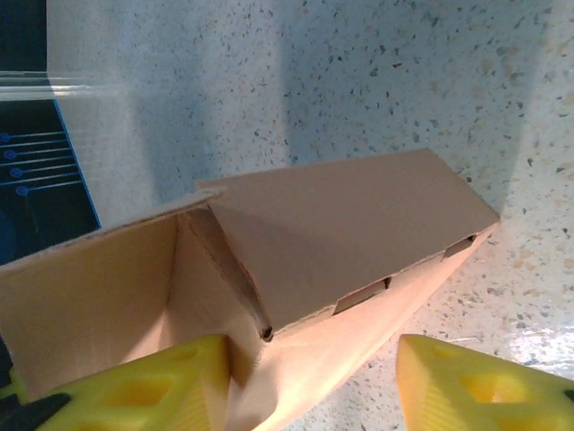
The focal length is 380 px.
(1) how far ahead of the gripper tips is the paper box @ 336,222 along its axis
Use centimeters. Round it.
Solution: Estimated 2 centimeters.
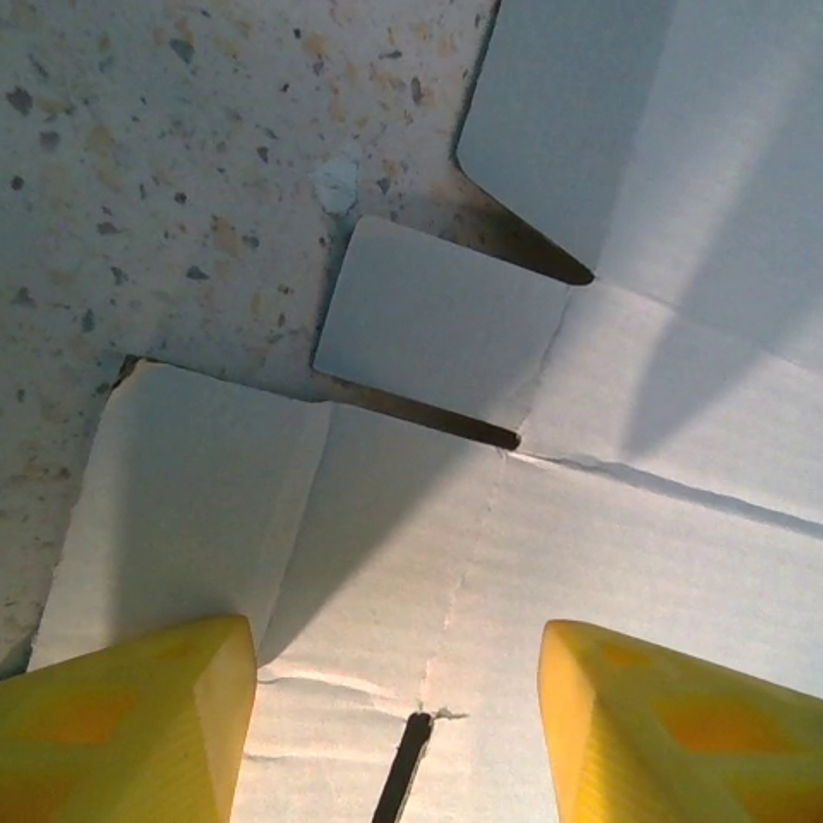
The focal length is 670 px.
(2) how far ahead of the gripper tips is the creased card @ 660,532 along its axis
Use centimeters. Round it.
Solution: Estimated 3 centimeters.
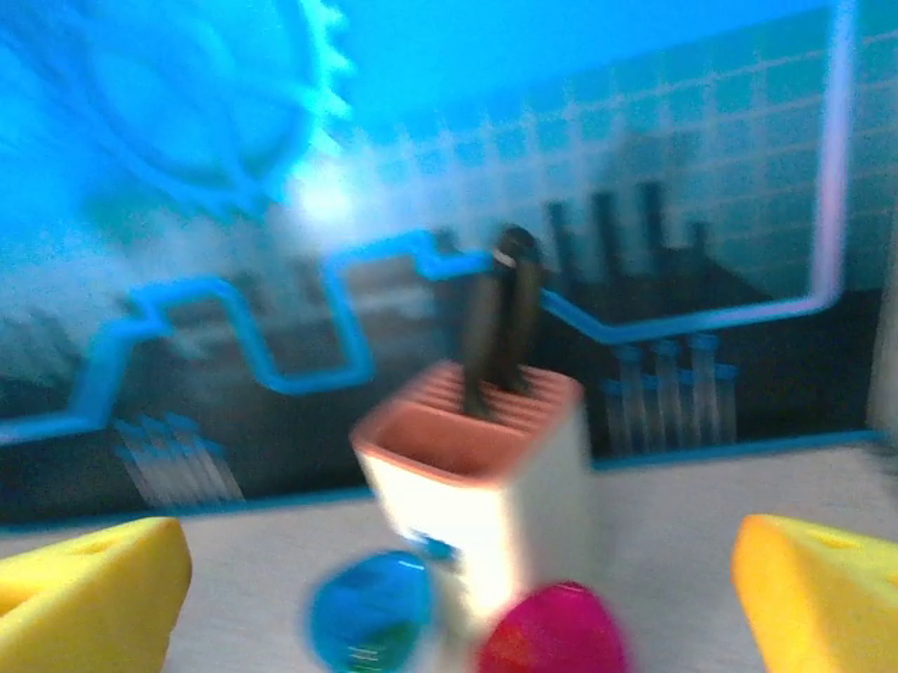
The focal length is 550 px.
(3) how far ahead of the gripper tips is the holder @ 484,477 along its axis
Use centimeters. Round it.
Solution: Estimated 19 centimeters.
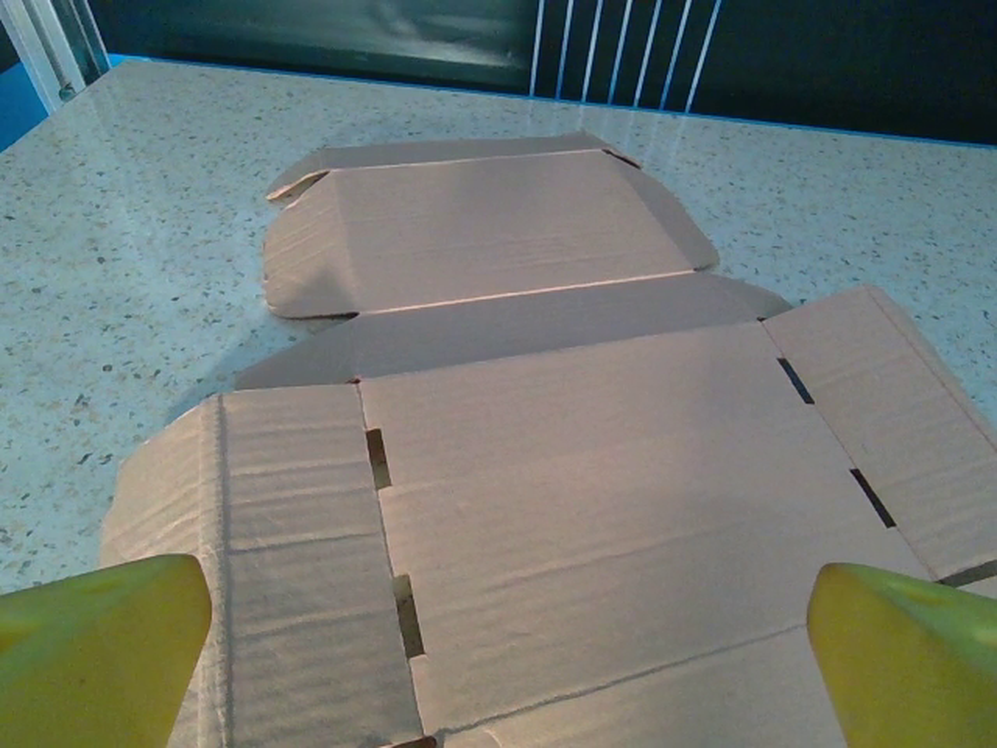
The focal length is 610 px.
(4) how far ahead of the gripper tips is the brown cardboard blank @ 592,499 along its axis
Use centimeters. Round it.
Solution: Estimated 7 centimeters.
